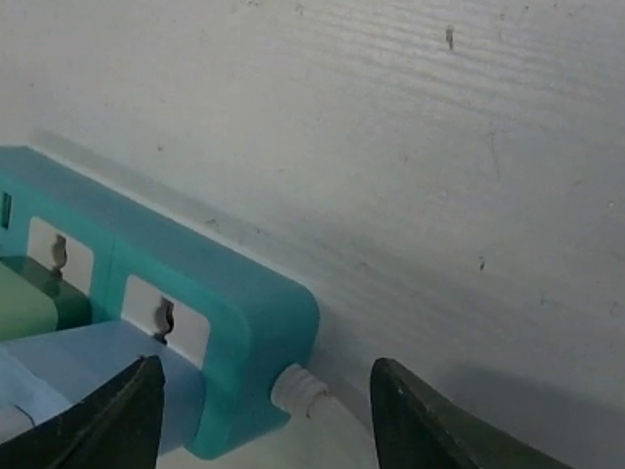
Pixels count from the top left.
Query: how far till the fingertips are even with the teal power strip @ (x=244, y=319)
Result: 1.7 cm or so.
